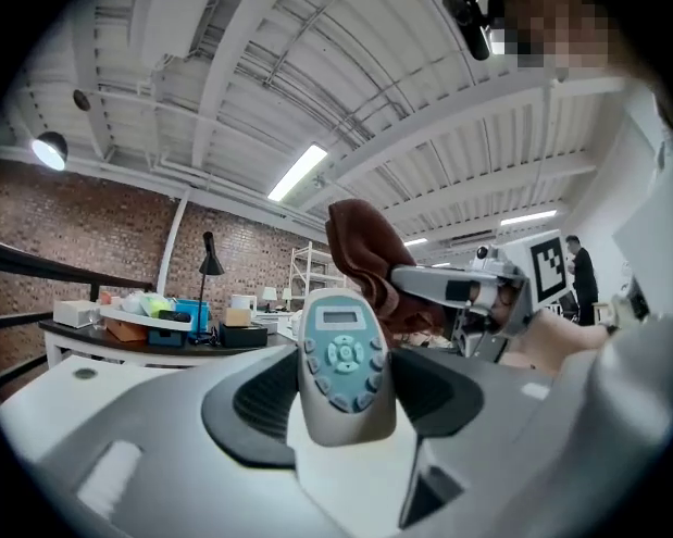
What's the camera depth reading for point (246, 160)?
207 centimeters
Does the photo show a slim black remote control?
nope
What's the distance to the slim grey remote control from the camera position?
8 centimeters
